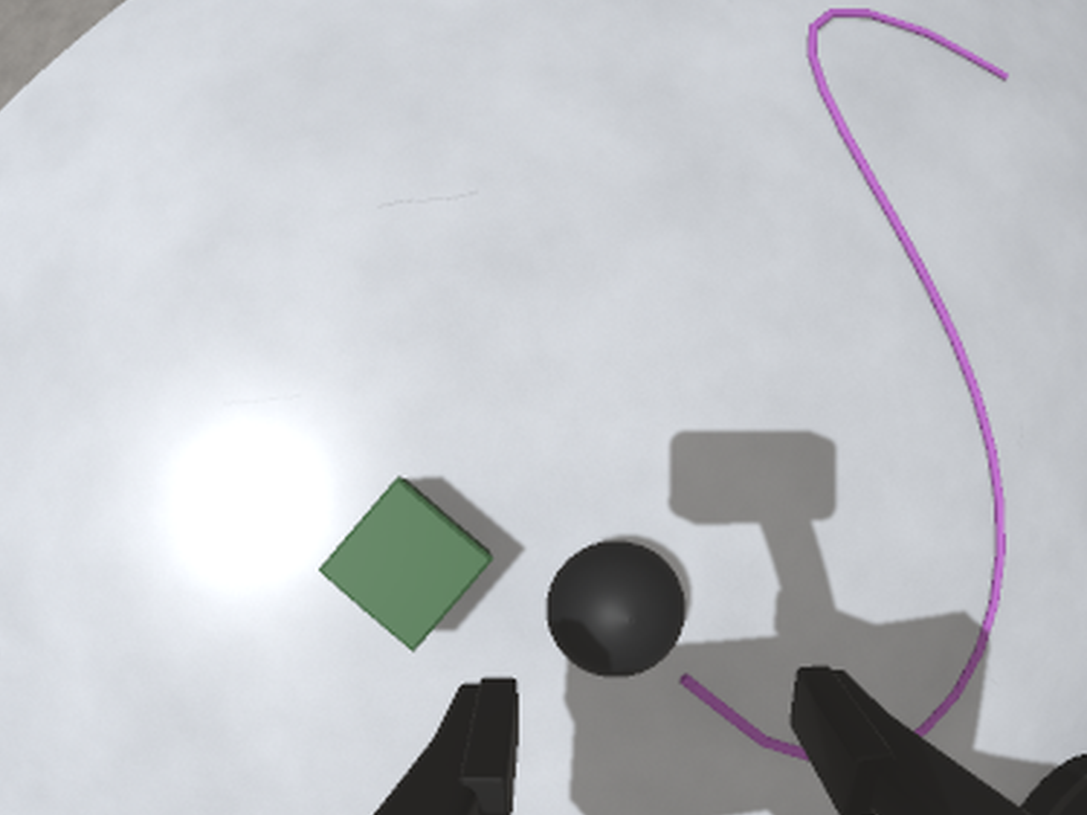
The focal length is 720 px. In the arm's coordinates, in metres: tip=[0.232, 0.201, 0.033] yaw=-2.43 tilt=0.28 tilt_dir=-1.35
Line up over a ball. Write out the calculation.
Ball: pixel (615, 610)
Spot straight below the gripper: (599, 644)
Error right in the image ≈ 0.004 m
Error up in the image ≈ 0.009 m
Image right, in the arm's axes = (cos(yaw), sin(yaw)) = (cos(-2.43), sin(-2.43)) = (-0.757, -0.653)
Image up, in the arm's axes = (-sin(yaw), cos(yaw)) = (0.653, -0.757)
Move = error right × image right + error up × image up = 0.004 × (-0.757, -0.653) + 0.009 × (0.653, -0.757) = (0.003, -0.009) m
Target = tip + move = (0.232, 0.201) + (0.003, -0.009) = (0.235, 0.192) m
Length of the move = √(0.003² + (-0.009)²) = 0.009 m
Lined up to begin with (within 0.02 m)? 0.009 < 0.02, so yes
